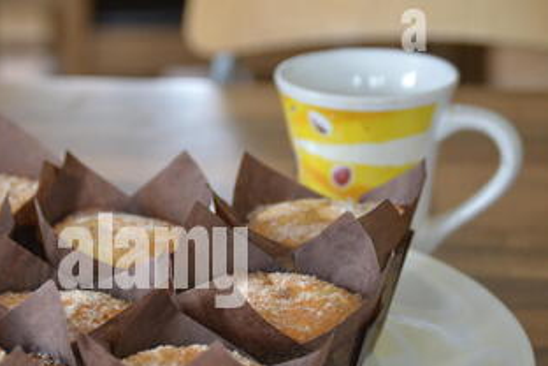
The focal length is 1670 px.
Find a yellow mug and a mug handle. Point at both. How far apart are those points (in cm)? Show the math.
Yellow mug: at (385, 127), depth ≈ 75.9 cm
Mug handle: at (490, 187), depth ≈ 77.7 cm
Offset in the image plane ≈ 5.8 cm
Depth offset = 77.7 - 75.9 = 1.8 cm
Straight-line distance = √(offset in the image plane² + depth offset²) = √(5.8² + 1.8²) = 6.1 cm
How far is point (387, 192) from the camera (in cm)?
72.2
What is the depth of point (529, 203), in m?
0.861
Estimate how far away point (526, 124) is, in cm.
96.9
